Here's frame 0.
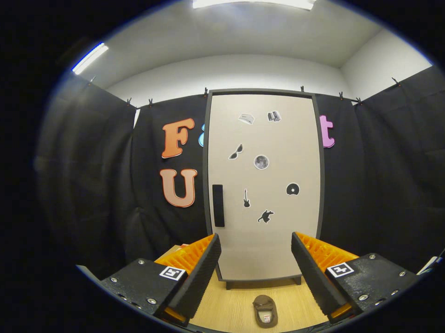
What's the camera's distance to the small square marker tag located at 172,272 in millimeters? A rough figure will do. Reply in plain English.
The small square marker tag located at 172,272 sits about 69 mm away.
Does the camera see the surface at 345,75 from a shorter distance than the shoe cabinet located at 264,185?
No.
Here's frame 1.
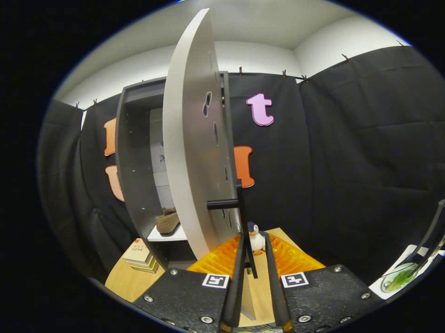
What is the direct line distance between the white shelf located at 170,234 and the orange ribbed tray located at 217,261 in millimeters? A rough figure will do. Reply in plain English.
I'd say 420 mm.
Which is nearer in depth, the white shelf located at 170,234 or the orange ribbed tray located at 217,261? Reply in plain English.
Should be the orange ribbed tray.
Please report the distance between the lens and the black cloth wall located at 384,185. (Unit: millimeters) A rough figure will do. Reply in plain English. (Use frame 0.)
Around 544 mm.
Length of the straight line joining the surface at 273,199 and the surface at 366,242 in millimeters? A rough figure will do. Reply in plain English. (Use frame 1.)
Straight line: 691 mm.
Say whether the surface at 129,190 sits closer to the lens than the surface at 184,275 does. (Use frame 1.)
No.
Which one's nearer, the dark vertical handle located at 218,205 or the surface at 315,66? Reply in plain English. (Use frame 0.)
Closer: the dark vertical handle located at 218,205
